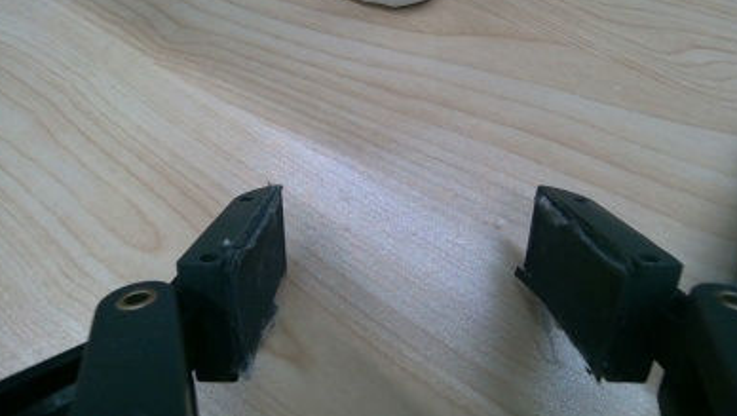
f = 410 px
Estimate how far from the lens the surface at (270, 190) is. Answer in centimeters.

8.9 centimeters

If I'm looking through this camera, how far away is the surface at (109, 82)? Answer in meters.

0.138 meters

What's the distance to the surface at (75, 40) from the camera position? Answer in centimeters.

14.8 centimeters

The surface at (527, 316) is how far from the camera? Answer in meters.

0.100 meters

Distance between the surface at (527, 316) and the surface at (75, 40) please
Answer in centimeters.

17.5 centimeters

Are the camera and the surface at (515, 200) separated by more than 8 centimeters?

yes

